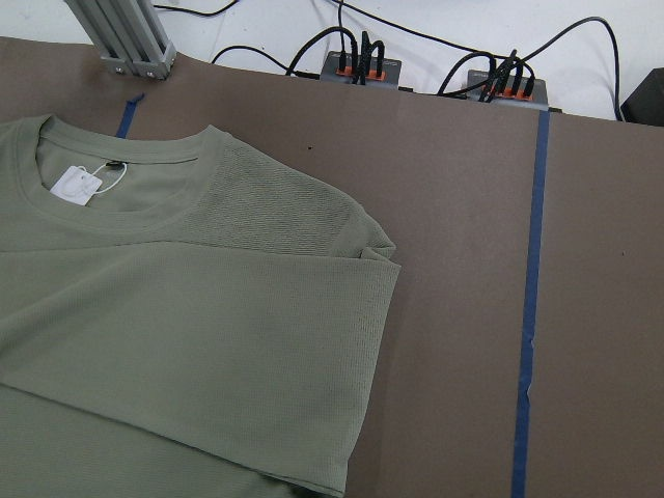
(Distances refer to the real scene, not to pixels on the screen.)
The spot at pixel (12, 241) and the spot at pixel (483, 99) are 50.7cm apart.
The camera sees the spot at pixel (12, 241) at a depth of 43.6cm.
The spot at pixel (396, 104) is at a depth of 47.4cm.
